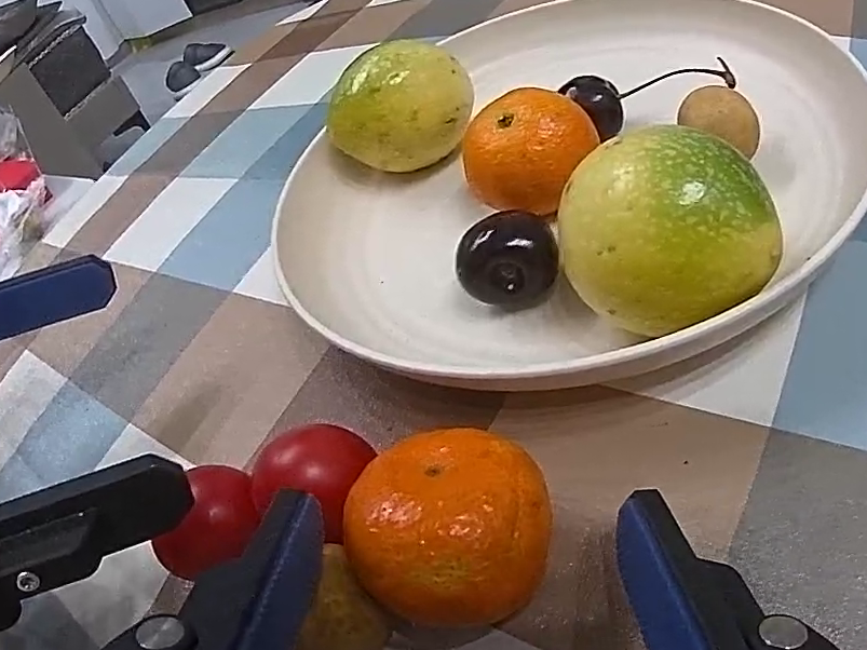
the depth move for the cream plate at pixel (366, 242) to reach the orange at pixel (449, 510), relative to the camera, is closer
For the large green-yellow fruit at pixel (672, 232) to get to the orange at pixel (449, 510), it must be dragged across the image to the left.
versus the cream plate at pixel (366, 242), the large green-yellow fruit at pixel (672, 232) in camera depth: closer
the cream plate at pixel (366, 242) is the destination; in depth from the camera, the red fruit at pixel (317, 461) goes farther
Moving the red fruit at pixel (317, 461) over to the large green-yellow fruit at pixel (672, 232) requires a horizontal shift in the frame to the right.
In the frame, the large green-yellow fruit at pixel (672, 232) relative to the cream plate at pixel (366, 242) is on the right.
